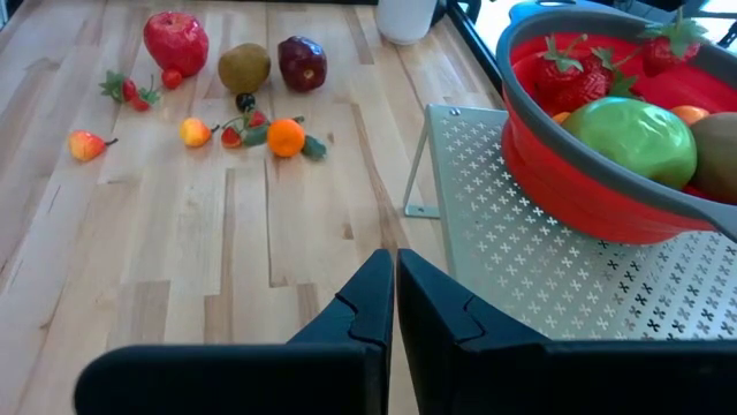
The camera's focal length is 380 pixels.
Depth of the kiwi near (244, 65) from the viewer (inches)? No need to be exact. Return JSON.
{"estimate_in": 19}

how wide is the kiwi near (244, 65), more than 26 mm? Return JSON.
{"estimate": true}

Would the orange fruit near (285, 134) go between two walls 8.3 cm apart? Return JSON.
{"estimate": true}

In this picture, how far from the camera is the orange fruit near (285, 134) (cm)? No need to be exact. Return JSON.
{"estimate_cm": 43}

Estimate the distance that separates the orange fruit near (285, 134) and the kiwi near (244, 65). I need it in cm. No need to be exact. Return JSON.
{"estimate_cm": 13}

